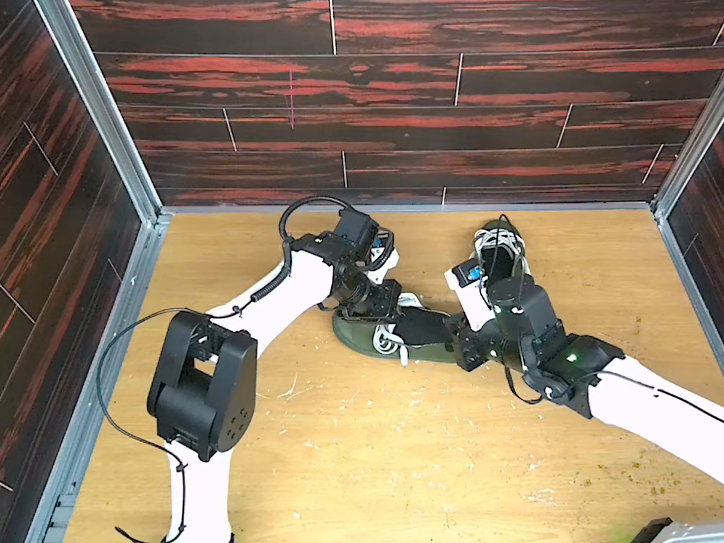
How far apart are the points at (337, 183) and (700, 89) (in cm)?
74.3
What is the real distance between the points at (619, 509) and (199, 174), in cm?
102.2
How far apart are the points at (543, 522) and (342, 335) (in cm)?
43.7
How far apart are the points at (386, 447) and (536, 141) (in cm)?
67.0
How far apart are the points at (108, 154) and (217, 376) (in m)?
0.781
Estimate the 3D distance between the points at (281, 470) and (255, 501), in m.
0.060
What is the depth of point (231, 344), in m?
0.518
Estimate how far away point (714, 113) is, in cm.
103.3
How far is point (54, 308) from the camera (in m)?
0.904
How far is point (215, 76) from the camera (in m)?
0.984
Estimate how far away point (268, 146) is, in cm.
111.2
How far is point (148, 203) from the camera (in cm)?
121.9
